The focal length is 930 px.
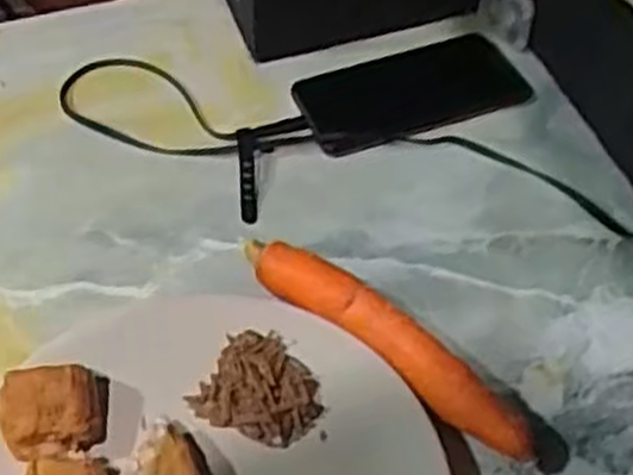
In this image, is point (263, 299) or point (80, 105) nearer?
point (263, 299)

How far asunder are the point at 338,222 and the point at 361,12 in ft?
0.590

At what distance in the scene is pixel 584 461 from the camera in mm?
489

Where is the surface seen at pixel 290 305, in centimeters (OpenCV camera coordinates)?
(-1.5, 3.8, 52.4)

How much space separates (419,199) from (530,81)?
0.146 meters

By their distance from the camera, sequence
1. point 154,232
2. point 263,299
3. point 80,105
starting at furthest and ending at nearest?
point 80,105, point 154,232, point 263,299

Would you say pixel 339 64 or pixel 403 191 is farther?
pixel 339 64

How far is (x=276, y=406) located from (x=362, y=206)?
15.9cm

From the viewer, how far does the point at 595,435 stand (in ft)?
1.634

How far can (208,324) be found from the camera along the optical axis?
518 mm

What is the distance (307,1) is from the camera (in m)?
0.655

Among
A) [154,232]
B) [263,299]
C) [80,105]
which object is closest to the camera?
[263,299]

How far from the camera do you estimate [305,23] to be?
66.5 cm

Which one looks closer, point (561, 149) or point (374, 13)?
point (561, 149)

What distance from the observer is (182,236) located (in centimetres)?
57.9

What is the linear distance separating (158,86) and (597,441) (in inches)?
14.87

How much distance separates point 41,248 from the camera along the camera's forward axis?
57.6 centimetres

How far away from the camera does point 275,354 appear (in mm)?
512

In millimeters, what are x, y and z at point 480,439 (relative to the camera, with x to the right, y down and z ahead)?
(86, 106, 489)

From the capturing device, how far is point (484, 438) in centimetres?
48.5

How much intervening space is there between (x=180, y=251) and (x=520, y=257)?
8.26 inches

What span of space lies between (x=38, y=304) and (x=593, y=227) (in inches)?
13.49

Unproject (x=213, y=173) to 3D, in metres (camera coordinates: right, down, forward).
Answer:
(-0.068, -0.042, 0.610)
